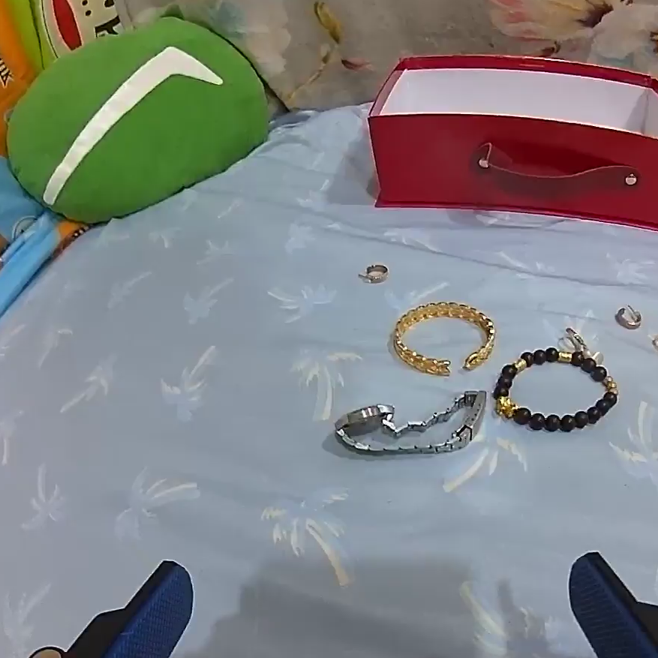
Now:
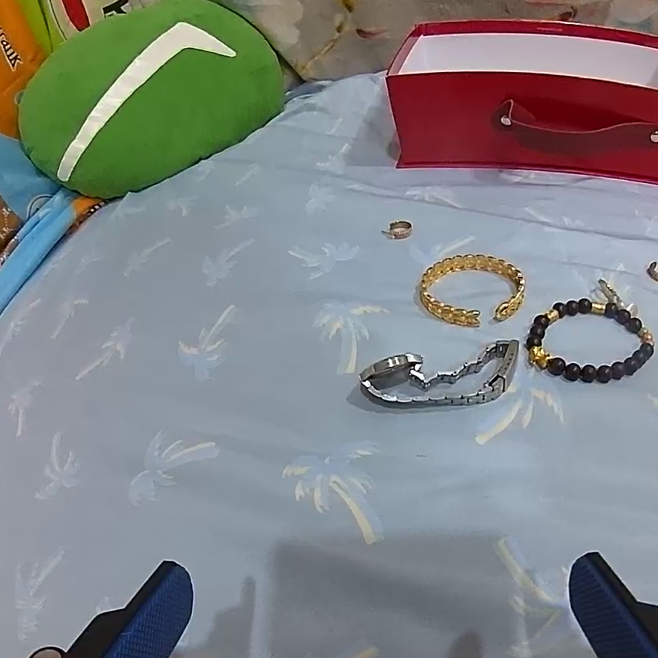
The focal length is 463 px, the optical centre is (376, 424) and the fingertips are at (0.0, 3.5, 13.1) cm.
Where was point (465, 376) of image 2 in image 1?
[434, 425]
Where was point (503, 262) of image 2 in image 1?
[475, 310]
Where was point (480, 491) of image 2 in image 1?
[446, 537]
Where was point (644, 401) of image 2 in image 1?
[606, 448]
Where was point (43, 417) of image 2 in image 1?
[26, 449]
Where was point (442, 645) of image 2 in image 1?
out of view
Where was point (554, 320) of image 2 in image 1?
[522, 370]
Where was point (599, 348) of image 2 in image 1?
[563, 398]
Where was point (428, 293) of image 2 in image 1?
[401, 341]
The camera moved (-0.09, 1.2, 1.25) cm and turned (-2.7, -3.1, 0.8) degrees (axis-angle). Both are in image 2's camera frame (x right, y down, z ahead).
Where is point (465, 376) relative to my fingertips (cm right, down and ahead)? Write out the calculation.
Match in image 1: (434, 425)
Lens distortion: small
With the camera's turn undone = (434, 425) rotated by (2.7, 3.1, -0.8) degrees = (460, 402)
Disparity in y = 402 - 376 = 26 px
Pixels from centre = 402 - 424 = -22 px
Depth = (focal length · move down - pixels from centre · move ahead) / disparity = (463 · 1.2 - (-22) · 1.25) / 26 = (555.6 - (-27.5)) / 26 = 583.1 / 26 = 22.4 cm
Right of the camera = (x - centre x) · depth / focal length = (465 - 376) · 22.4 / 463 = 4.3 cm
Down from the camera = (y - centre y) · depth / focal length = (376 - 424) · 22.4 / 463 = -2.3 cm
From the fingertips = (right, down, depth) - fingertips = (4.3, -2.3, 22.4) - (0.0, 3.5, 13.1) = (4.3, -5.8, 9.3) cm
Between the fingers? no
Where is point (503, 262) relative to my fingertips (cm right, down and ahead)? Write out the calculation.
Match in image 1: (475, 310)
Lens distortion: too large to triangulate
Depth ≈ 25.4 cm
Right of the camera ≈ 7.5 cm
Down from the camera ≈ -9.6 cm
From the fingertips = (right, down, depth) - fingertips = (7.5, -9.6, 25.4) - (0.0, 3.5, 13.1) = (7.5, -13.1, 12.3) cm
Between the fingers? no
